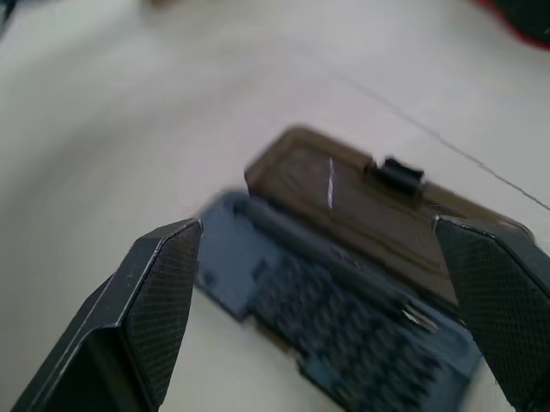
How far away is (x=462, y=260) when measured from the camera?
0.085 m

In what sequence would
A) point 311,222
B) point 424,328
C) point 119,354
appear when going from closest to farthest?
point 119,354, point 424,328, point 311,222

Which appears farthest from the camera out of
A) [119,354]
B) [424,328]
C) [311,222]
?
[311,222]

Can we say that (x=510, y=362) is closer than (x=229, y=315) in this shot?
Yes

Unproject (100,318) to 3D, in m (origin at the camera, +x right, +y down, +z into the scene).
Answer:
(-0.029, 0.019, 0.058)

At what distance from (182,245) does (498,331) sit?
74 mm

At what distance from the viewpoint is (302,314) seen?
20.8 cm

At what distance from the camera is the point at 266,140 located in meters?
0.316

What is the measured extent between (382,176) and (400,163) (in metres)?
0.021

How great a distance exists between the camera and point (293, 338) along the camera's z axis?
7.91 inches

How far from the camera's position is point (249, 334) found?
0.216 metres

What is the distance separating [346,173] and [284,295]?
0.117 m

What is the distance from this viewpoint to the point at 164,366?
7.2cm

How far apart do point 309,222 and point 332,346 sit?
89 mm

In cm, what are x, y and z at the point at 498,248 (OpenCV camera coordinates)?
(4.8, 0.9, 7.1)

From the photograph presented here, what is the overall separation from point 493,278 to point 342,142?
0.241m

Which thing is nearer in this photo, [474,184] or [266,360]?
[266,360]

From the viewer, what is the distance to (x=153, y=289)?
0.223 feet

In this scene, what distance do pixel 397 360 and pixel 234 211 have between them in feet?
0.483

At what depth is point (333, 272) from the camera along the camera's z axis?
0.720 ft

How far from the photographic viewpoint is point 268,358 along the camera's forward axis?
0.206 meters

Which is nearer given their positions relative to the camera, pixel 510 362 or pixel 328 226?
pixel 510 362

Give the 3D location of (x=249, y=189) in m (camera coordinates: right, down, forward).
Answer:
(-0.017, -0.013, 0.279)
